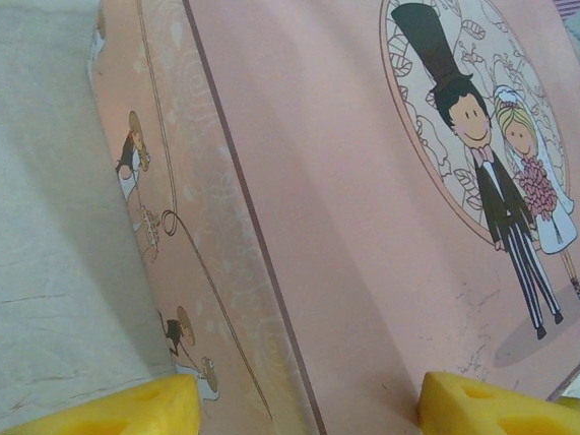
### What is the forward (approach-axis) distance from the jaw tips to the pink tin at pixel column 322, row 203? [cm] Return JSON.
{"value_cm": 1.5}

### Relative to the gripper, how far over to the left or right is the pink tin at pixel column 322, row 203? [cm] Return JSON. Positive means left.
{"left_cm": -0.3}

